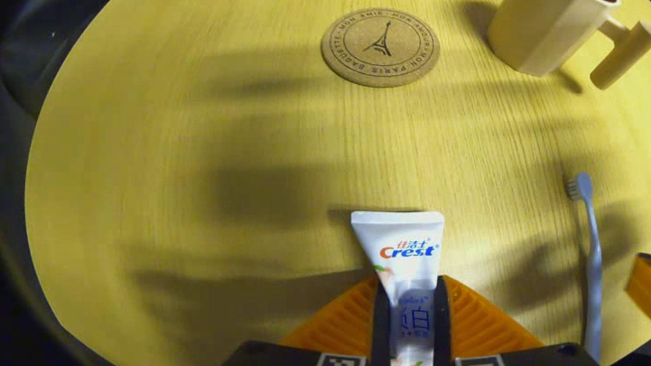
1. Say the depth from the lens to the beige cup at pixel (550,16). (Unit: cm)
11.2 centimeters
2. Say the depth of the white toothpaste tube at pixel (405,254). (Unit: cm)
12.5 centimeters
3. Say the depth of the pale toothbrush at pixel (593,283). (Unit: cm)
12.2 centimeters
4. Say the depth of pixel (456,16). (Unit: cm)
19.6 centimeters
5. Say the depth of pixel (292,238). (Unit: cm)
16.5 centimeters
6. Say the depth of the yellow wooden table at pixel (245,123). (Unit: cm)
18.7 centimeters
